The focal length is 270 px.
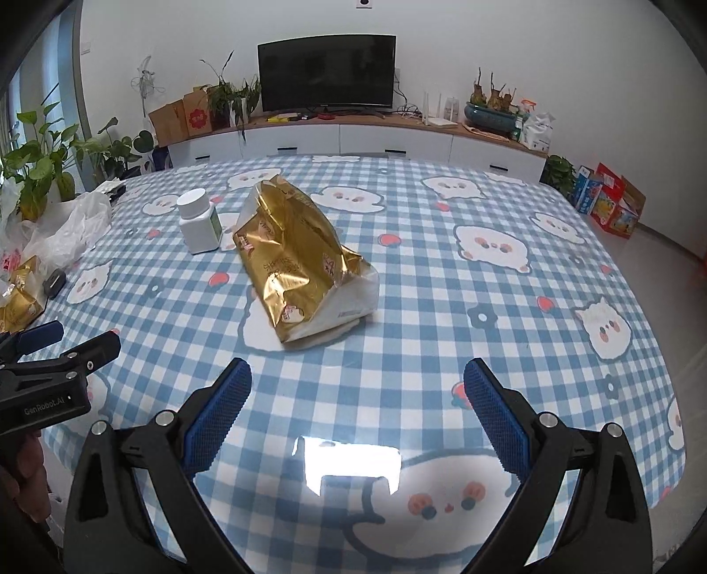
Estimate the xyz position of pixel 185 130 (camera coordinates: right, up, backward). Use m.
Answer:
(-1.026, 0.924, -1.152)

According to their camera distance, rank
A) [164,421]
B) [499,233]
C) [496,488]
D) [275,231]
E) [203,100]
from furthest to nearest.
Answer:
[203,100] > [499,233] > [275,231] > [496,488] > [164,421]

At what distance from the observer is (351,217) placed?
334 millimetres

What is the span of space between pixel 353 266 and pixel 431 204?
23.4 cm

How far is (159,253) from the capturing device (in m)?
0.29

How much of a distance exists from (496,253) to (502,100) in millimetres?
1377

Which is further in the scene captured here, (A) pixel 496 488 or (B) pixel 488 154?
(B) pixel 488 154

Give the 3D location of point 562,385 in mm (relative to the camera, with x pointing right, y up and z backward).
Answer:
(176, -86, -179)

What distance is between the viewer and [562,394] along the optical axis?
17.3cm

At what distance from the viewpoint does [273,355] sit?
0.20m

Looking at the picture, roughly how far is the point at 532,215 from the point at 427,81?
1.28m

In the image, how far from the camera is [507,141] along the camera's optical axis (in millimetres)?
1148

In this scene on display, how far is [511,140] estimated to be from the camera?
117.7 cm

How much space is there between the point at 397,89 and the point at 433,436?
1.59 m

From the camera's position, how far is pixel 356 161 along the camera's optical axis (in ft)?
1.55

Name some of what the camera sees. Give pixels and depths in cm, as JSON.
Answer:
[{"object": "gold bag", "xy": [296, 261], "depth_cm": 25.1}, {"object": "television", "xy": [327, 73], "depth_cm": 109.5}, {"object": "white cabinet", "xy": [354, 137], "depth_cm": 123.4}, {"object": "bottle", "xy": [199, 221], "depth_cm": 25.5}]

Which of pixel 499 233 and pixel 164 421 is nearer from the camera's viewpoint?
pixel 164 421

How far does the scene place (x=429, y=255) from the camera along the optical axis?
0.29 metres
